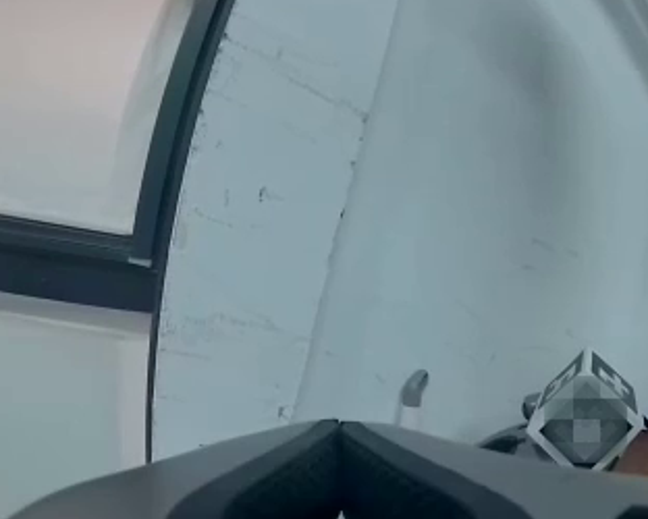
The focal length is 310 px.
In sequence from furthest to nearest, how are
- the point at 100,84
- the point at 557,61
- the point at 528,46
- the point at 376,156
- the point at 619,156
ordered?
the point at 619,156 → the point at 100,84 → the point at 557,61 → the point at 528,46 → the point at 376,156

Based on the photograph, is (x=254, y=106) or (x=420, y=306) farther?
(x=420, y=306)

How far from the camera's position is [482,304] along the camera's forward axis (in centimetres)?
36.1

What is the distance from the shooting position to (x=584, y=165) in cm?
41.1

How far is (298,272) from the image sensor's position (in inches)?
8.27

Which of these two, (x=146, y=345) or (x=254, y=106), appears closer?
(x=254, y=106)

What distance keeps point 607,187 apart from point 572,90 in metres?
0.222

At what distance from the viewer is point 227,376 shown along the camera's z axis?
0.664ft

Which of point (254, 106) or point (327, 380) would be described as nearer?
point (254, 106)

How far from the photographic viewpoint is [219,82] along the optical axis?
0.537 ft

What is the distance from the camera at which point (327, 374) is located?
11.32 inches

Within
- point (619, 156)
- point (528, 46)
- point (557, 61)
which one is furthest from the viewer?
point (619, 156)

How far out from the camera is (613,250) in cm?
51.6

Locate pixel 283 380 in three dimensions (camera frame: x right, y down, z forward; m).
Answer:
(-0.030, 0.090, 0.222)

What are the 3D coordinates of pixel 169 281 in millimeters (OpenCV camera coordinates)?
(-91, 12, 176)

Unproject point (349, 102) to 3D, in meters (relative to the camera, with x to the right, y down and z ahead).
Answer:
(0.017, -0.106, 0.199)

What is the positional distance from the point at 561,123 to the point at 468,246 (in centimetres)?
26.1

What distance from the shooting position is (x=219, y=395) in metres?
0.202

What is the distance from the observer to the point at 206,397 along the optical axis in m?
0.199

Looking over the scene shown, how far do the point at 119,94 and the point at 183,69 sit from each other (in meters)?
0.114

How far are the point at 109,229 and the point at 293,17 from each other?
43.2 centimetres

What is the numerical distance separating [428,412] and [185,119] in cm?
51.4

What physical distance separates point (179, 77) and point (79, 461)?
720 mm
